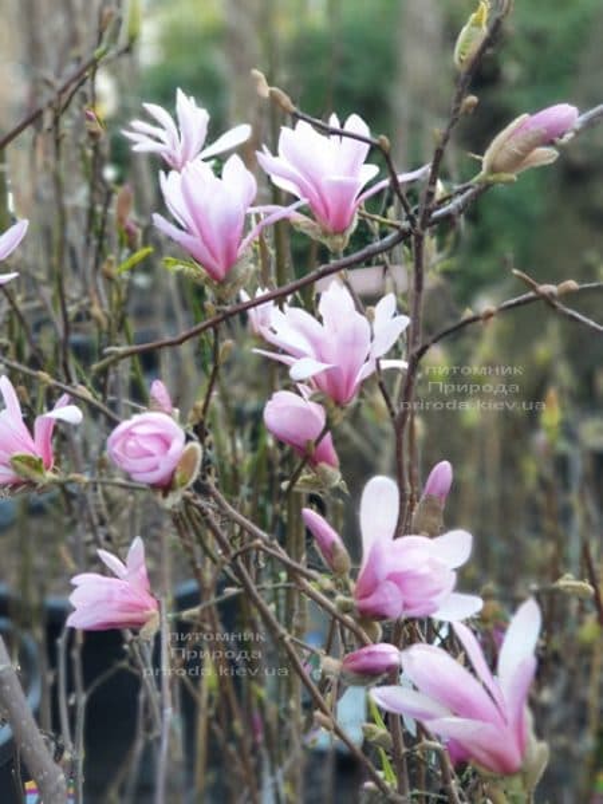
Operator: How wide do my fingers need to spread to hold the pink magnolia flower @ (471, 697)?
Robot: 8.4 cm.
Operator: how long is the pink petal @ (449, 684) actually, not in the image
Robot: 6.6 cm.
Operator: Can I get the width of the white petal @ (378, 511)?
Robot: 2.1 cm.
